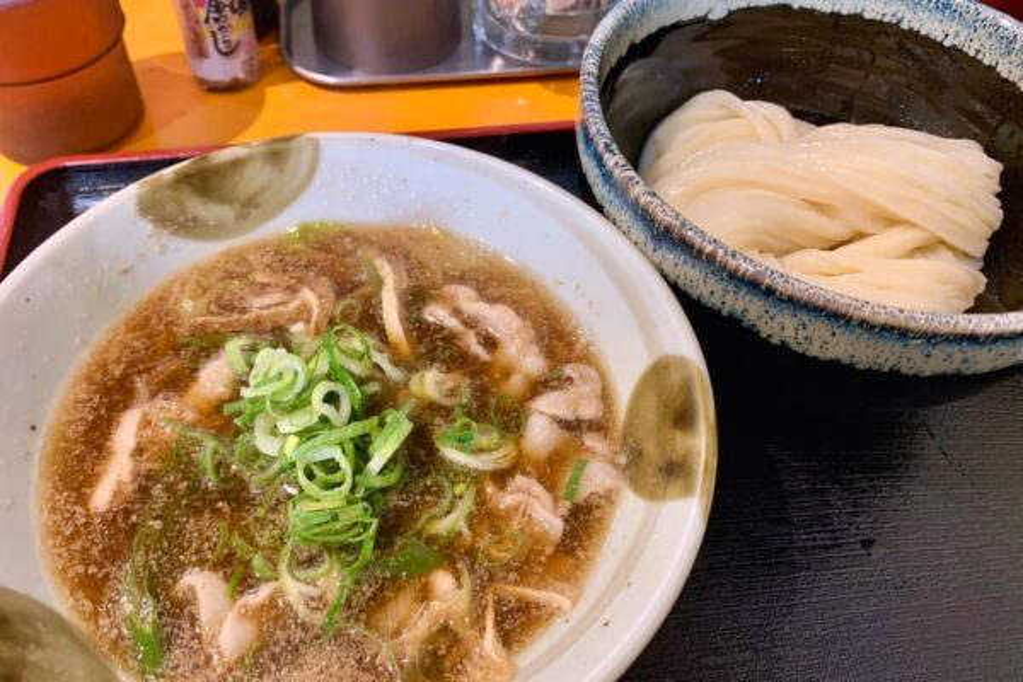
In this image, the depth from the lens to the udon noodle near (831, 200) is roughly 47.6 centimetres.
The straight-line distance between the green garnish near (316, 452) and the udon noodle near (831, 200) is 19.4 centimetres.
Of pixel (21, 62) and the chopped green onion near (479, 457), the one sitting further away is pixel (21, 62).
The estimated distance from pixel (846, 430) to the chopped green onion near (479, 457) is 12.7 centimetres.
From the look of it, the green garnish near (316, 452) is 42.0 centimetres from the camera.
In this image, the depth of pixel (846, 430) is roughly 47.1 centimetres.
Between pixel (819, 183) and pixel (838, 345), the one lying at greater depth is pixel (819, 183).
